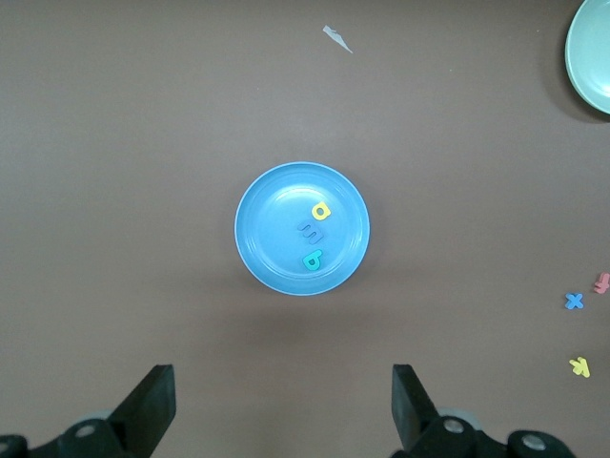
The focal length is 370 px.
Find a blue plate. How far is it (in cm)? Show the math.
Pixel: (272, 230)
Edges: (233, 229), (370, 229)
Size in the image = 370 - 233 = 137 px
True size: about 19.9 cm
Depth = focal length * true size / size in the image = 370 * 19.9 / 137 = 53.7 cm
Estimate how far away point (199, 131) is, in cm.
54.8
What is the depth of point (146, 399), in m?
0.123
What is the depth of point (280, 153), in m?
0.553
